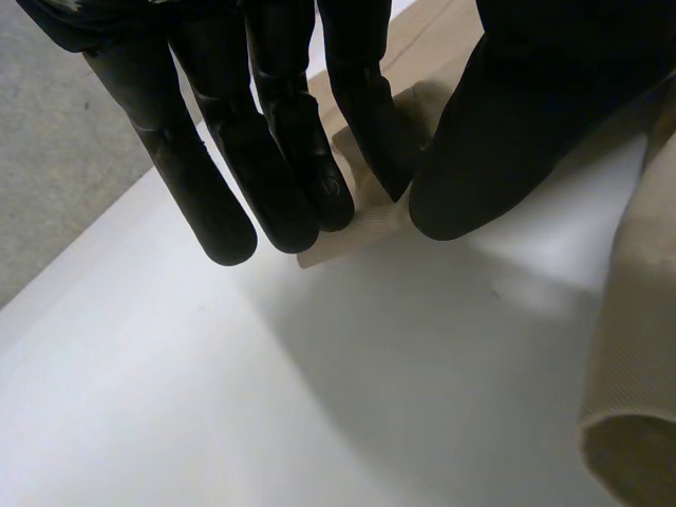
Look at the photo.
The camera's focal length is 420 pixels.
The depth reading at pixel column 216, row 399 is 229 millimeters.
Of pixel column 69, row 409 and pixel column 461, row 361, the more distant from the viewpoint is pixel column 69, row 409.
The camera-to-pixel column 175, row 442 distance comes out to 227 millimeters.
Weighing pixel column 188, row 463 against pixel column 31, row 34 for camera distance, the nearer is pixel column 188, row 463.
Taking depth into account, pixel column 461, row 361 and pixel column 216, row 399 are 138 millimeters apart.
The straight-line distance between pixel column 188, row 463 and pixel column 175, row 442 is 19 millimeters.
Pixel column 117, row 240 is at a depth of 438 millimeters.
